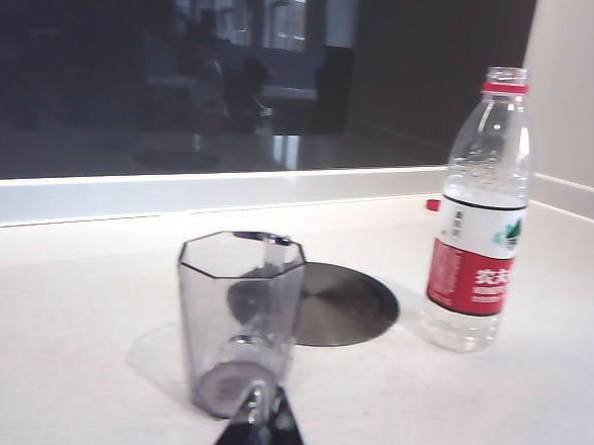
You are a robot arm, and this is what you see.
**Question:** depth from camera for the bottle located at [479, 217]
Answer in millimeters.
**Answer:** Around 346 millimeters

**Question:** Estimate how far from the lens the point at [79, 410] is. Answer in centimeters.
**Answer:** Around 29.5 centimeters

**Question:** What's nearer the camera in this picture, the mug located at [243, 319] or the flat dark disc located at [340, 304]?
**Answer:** The mug

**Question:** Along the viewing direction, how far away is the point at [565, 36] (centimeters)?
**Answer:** Around 82.0 centimeters

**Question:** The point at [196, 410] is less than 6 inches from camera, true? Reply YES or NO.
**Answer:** NO

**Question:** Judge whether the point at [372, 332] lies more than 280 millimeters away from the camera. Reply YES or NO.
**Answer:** YES

